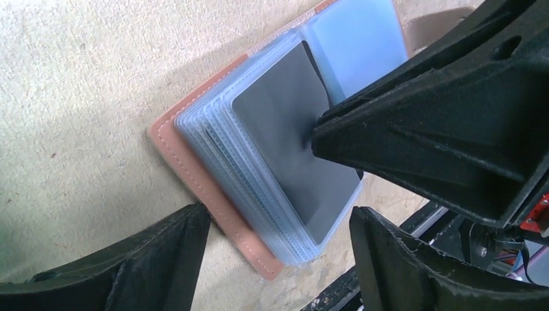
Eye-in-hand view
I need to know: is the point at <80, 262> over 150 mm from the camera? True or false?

false

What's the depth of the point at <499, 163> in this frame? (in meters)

0.107 m

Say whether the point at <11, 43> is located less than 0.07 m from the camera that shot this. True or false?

false

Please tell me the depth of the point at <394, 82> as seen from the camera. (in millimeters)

131 mm

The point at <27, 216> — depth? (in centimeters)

12.0 cm

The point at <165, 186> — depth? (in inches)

5.7 in

